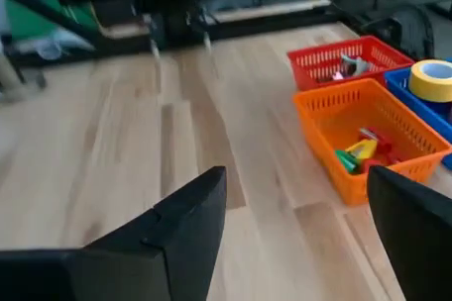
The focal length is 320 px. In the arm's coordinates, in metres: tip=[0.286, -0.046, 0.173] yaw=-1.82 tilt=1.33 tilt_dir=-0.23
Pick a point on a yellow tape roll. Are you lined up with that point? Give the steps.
Yellow tape roll: at (438, 80)
Spot straight below the gripper: below the picture
Error right in the picture ≈ 0.172 m
Error up in the picture ≈ 0.251 m
Picture right, in the arm's axes = (cos(yaw), sin(yaw)) = (cos(-1.82), sin(-1.82)) = (-0.247, -0.969)
Picture up, in the arm's axes = (-sin(yaw), cos(yaw)) = (0.969, -0.247)
Move = error right · picture right + error up · picture up = 0.172 · (-0.247, -0.969) + 0.251 · (0.969, -0.247) = (0.201, -0.229) m
New position = tip + move = (0.286, -0.046) + (0.201, -0.229) = (0.487, -0.275) m
Length of the move = √(0.201² + (-0.229)²) = 0.305 m
Lined up (within 0.02 m)? 0.305 ≥ 0.02, so no
